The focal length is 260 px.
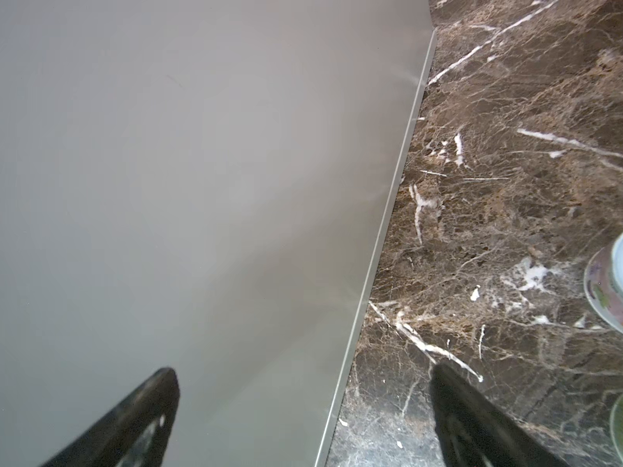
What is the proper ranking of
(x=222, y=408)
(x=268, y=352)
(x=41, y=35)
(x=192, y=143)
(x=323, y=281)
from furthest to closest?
1. (x=323, y=281)
2. (x=268, y=352)
3. (x=222, y=408)
4. (x=192, y=143)
5. (x=41, y=35)

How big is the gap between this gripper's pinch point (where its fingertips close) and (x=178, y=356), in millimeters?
67

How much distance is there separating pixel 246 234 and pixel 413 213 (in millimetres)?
224

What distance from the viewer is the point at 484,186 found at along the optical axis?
0.909 ft

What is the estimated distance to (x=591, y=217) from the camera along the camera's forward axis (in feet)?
0.745

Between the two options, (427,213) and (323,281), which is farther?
(427,213)

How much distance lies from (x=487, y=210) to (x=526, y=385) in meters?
0.147

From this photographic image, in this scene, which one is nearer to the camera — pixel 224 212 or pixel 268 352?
pixel 224 212

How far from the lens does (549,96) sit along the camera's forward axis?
27.2 cm

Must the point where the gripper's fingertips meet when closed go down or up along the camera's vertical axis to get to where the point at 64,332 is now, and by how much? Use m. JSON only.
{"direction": "up", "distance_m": 0.017}

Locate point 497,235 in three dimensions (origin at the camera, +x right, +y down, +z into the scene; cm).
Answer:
(17.9, 0.2, 25.8)

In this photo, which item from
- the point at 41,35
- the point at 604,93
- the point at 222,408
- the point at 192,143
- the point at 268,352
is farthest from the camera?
the point at 604,93

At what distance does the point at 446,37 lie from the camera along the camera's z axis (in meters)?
0.359

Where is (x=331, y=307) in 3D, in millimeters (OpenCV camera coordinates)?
(17, 63, 239)

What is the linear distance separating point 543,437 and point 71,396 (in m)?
0.298

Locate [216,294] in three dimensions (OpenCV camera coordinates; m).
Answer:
(-0.050, 0.030, 0.137)

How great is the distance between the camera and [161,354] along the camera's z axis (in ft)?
0.385

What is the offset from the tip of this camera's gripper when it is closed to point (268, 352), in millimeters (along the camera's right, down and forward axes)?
(-25, 27, 84)

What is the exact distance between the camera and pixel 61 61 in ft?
0.255

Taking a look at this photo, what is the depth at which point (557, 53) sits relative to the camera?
27.9cm

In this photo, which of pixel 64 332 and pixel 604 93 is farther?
pixel 604 93

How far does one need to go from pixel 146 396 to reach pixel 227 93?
0.393ft

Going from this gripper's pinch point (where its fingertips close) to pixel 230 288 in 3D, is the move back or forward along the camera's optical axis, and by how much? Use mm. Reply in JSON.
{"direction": "forward", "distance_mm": 49}

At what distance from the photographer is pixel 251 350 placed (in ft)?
0.541

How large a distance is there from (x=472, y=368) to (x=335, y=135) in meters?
0.224

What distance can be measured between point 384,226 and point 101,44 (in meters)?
0.279

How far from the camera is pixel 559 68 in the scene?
27.4 centimetres
